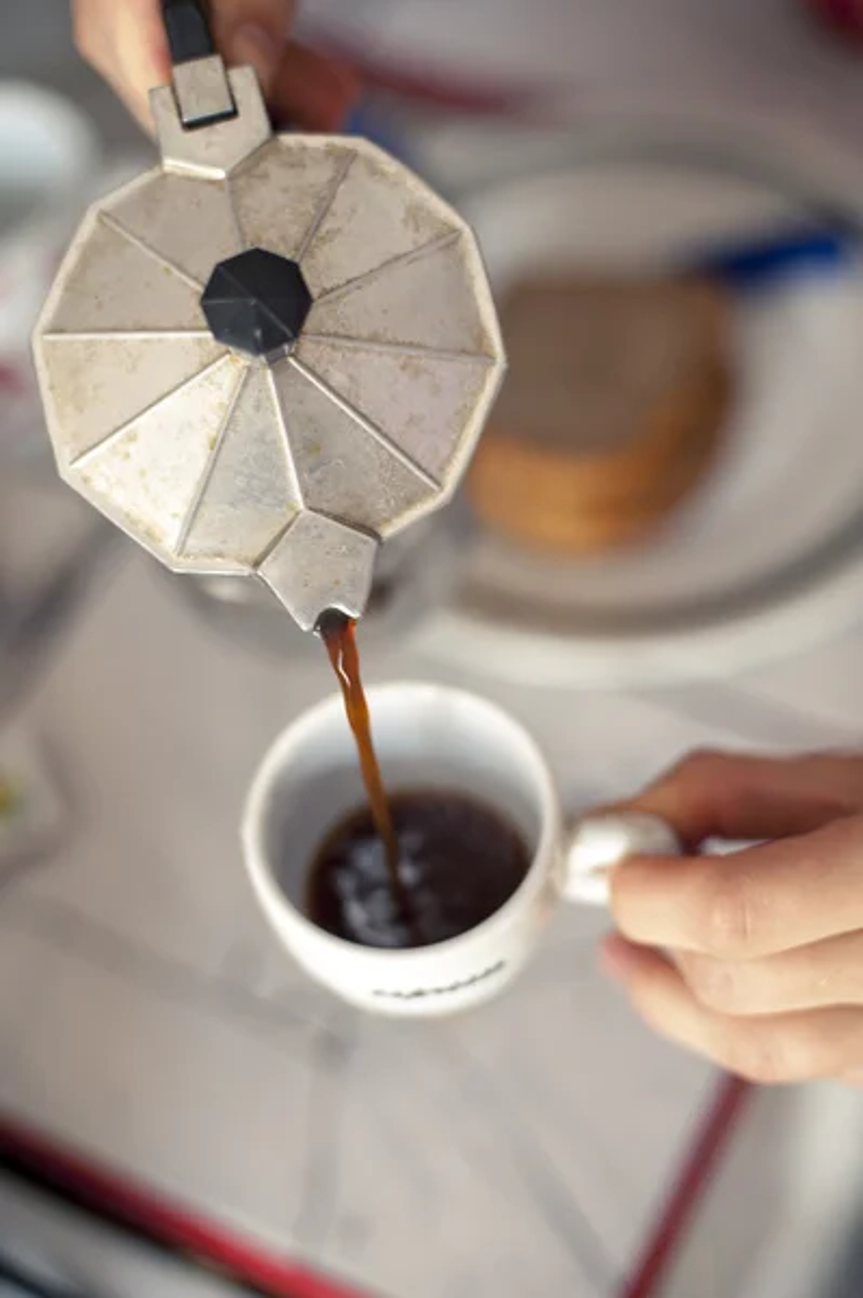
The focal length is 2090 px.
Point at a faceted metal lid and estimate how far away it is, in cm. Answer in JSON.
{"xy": [269, 355], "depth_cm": 37.5}
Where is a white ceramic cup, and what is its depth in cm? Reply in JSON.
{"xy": [425, 762], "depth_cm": 46.9}
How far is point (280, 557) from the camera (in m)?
0.375
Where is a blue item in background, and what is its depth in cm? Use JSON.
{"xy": [777, 258], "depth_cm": 62.3}
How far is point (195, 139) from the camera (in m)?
0.398
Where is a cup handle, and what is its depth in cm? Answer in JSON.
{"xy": [611, 851], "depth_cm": 43.6}
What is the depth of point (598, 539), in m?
0.583
